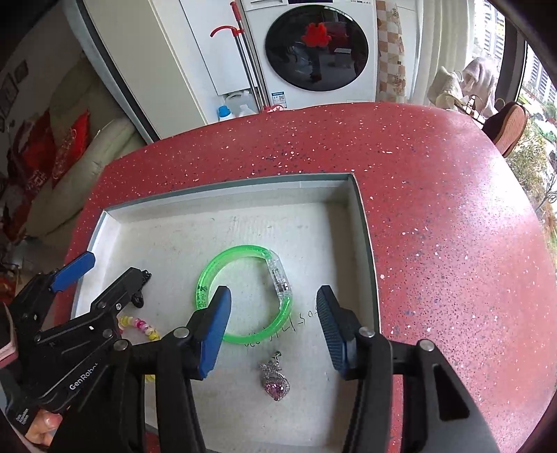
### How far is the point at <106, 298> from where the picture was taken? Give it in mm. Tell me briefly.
About 107 mm.

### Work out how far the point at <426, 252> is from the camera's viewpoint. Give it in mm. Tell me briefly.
Roughly 150 mm.

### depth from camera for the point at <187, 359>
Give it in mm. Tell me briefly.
Somewhere near 65 mm.

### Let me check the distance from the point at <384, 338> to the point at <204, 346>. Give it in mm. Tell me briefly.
Just about 70 mm.

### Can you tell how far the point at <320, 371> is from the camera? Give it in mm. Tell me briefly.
Somewhere near 125 mm.

